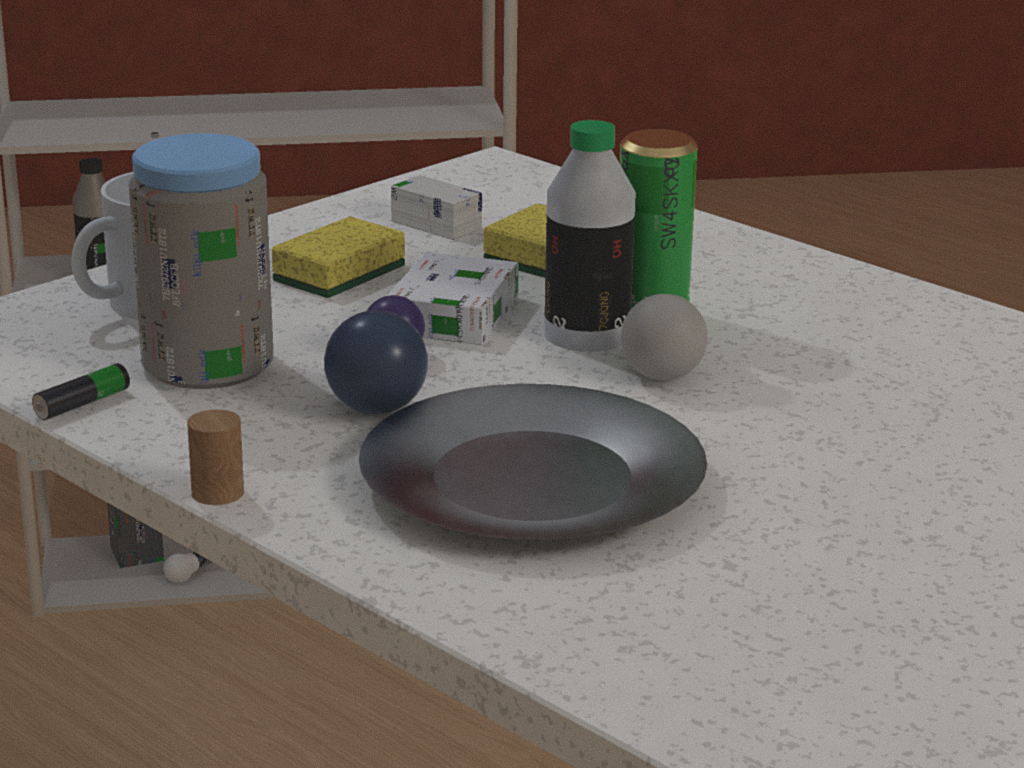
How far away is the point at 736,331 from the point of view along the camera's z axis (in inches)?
56.74

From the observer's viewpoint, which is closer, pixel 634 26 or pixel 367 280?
pixel 367 280

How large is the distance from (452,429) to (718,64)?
10.934ft

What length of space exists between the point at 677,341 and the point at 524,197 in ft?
1.32

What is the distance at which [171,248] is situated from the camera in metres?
1.30

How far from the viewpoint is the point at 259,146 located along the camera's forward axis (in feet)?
14.46

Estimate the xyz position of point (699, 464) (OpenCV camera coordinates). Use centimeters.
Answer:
(11.2, 4.8, 121.5)

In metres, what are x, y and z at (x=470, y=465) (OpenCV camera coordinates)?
(-0.025, 0.049, 1.237)

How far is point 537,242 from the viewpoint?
152.4 centimetres

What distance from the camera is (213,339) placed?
1324mm

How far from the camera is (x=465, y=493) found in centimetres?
120.4

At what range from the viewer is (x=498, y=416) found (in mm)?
1289

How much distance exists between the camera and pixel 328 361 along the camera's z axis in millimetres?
1288

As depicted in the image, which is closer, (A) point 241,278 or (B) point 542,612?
(B) point 542,612

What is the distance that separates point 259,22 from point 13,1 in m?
0.51

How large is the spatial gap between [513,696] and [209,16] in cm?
343.7

